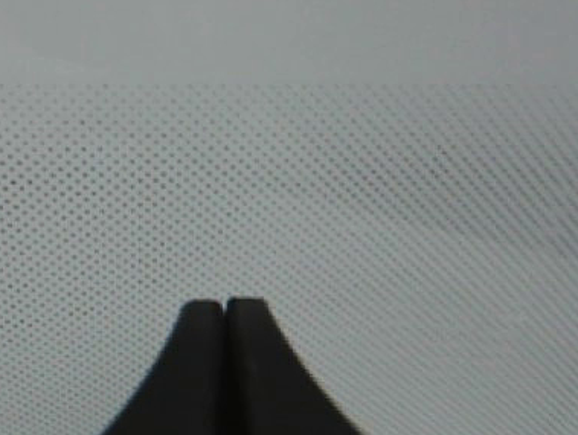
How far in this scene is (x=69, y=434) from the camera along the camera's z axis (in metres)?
0.269

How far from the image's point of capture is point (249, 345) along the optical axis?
0.101 m

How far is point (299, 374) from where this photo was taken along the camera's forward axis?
0.312ft

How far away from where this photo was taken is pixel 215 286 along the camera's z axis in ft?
0.829

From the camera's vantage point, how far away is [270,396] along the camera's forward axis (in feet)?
0.292
